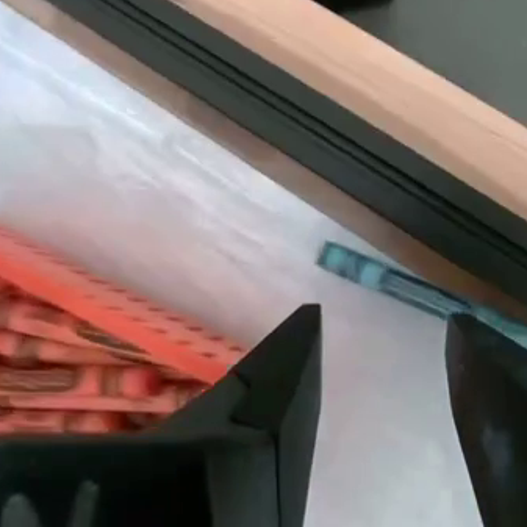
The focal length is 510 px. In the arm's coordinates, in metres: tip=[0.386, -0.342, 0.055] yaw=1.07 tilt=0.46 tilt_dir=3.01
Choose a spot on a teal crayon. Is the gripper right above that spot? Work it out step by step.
Teal crayon: pixel (349, 263)
Spot straight below the gripper: (395, 316)
Gap right in the picture: about -0.014 m
Gap up in the picture: about 0.017 m
Picture right, in the arm's axes = (cos(yaw), sin(yaw)) = (cos(1.07), sin(1.07)) = (0.480, 0.877)
Picture up, in the arm's axes = (-sin(yaw), cos(yaw)) = (-0.877, 0.480)
Move = gap right * picture right + gap up * picture up = -0.014 * (0.480, 0.877) + 0.017 * (-0.877, 0.480) = (-0.022, -0.004) m
Goal = tip + move = (0.386, -0.342) + (-0.022, -0.004) = (0.364, -0.346) m
Length of the move = sqrt((-0.022)^2 + (-0.004)^2) = 0.022 m
Lined up (within 0.02 m)? 0.022 >= 0.02, so no
